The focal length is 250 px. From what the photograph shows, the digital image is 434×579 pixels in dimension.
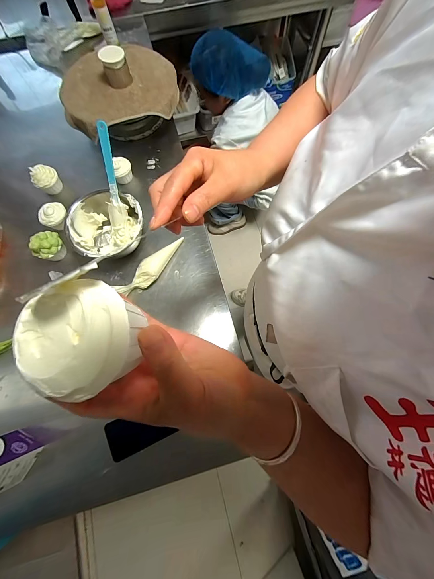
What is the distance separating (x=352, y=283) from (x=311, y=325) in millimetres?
49

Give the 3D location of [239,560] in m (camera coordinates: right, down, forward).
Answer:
(0.092, 1.056, 0.963)

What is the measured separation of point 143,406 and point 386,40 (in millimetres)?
335

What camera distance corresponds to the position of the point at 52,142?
132.7 cm

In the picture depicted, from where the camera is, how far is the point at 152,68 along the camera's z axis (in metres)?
0.71

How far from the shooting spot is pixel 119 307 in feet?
0.45

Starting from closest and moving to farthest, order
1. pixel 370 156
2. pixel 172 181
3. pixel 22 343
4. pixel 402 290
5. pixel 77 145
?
1. pixel 22 343
2. pixel 402 290
3. pixel 370 156
4. pixel 172 181
5. pixel 77 145

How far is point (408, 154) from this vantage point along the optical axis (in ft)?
0.47

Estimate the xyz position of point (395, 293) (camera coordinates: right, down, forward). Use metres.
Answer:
(0.119, 0.003, 0.159)

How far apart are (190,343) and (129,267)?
476mm

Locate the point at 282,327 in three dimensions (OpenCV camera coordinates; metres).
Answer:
(0.064, 0.037, 0.237)

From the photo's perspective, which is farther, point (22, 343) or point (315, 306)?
point (315, 306)

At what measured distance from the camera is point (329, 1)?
1.02m

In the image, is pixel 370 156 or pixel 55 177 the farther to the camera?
pixel 55 177

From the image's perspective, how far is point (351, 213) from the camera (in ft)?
0.60

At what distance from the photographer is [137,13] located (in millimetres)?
953

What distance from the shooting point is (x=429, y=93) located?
0.15 metres

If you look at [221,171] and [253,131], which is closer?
[221,171]

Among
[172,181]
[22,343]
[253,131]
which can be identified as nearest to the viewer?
[22,343]

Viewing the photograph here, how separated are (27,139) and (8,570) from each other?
73.43 inches

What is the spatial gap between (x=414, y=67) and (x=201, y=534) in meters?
1.36

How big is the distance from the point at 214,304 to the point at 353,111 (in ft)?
1.52

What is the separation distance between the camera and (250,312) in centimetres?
44.3
